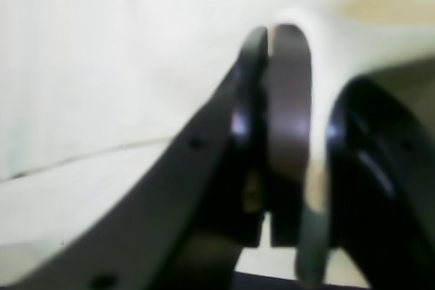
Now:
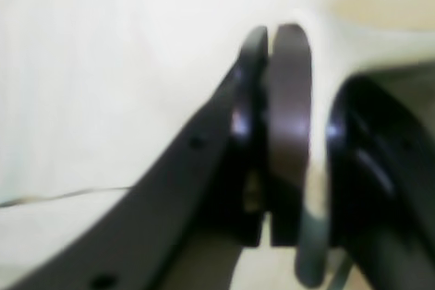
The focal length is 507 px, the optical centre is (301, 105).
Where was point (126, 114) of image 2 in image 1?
[123, 65]
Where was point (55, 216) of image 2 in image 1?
[63, 167]
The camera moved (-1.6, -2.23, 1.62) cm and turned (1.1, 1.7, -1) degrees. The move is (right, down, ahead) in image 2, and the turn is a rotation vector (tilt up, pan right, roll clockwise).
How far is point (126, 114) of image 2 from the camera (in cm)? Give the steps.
Match in image 1: (123, 65)
Lens distortion: small
Corrected for the turn = (123, 65) rotated by (-1.1, -1.7, 1) degrees = (107, 71)
Parallax in y = 71 − 114 = -43 px
Pixels from centre = 71 − 105 = -34 px
Depth = (focal length × move down − pixels from centre × move ahead) ÷ parallax = (507 × (-2.23) − (-34) × 1.62) ÷ (-43) = (-1130.61 − (-55.08)) ÷ (-43) = -1075.53 ÷ (-43) = 25.0 cm
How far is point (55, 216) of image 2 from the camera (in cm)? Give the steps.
Match in image 1: (63, 167)
Lens distortion: small
Corrected for the turn = (63, 167) rotated by (-1.1, -1.7, 1) degrees = (43, 174)
Parallax in y = 174 − 216 = -42 px
Pixels from centre = 174 − 105 = 69 px
Depth = (focal length × move down − pixels from centre × move ahead) ÷ parallax = (507 × (-2.23) − 69 × 1.62) ÷ (-42) = (-1130.61 − 111.78) ÷ (-42) = -1242.39 ÷ (-42) = 29.6 cm
